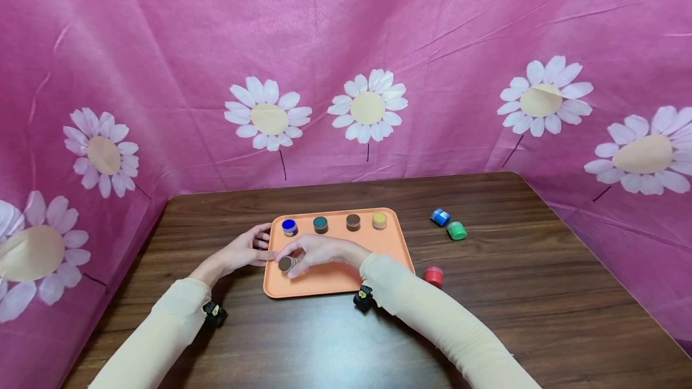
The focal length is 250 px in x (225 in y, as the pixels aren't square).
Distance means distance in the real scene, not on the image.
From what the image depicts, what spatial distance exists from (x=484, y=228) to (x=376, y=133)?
0.357 meters

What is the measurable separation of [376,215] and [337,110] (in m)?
0.284

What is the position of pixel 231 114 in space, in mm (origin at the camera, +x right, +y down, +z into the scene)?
(-231, -187, 524)

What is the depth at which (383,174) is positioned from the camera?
716 millimetres

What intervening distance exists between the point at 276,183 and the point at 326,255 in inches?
13.37

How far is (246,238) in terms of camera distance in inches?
20.23

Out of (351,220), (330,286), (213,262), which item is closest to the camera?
(213,262)

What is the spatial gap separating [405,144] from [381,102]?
0.136 meters

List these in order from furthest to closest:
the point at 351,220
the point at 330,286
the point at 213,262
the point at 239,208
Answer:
the point at 239,208
the point at 351,220
the point at 330,286
the point at 213,262

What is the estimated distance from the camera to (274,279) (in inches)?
19.96

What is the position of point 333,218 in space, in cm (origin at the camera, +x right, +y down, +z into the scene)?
(-1.9, 6.4, 61.5)

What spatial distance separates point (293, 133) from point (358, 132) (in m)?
0.159

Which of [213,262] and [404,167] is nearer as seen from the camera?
[213,262]

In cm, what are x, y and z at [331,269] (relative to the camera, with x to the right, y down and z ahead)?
(-2.0, 17.5, 52.7)

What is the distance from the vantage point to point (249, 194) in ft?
2.284

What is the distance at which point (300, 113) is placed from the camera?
535mm

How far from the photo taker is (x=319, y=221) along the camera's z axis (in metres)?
0.577

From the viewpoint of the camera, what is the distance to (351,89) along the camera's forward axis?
21.53 inches

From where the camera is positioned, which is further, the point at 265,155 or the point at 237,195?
the point at 237,195

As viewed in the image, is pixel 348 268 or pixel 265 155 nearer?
pixel 348 268

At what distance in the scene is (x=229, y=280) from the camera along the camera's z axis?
20.29 inches

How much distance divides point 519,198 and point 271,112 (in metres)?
0.658

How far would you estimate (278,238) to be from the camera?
0.577 meters
